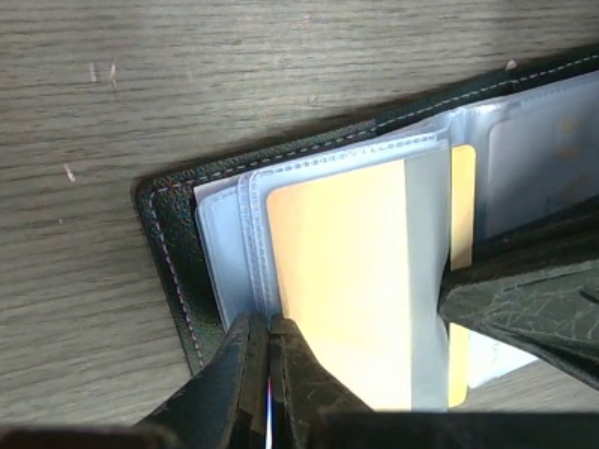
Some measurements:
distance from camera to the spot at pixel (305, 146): 13.9 centimeters
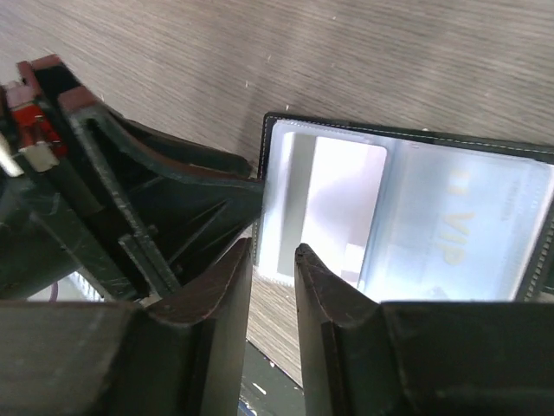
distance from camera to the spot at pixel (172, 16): 24.2 centimeters
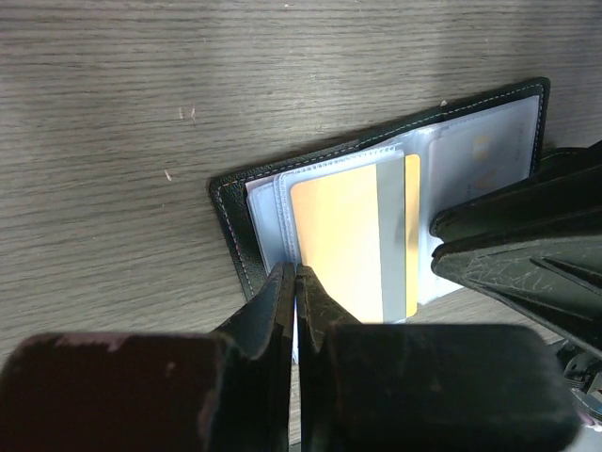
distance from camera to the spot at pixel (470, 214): 15.7 centimeters
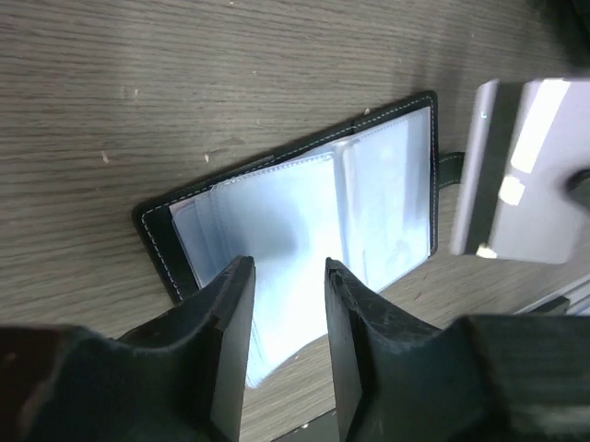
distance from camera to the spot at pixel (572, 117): 14.7 centimeters
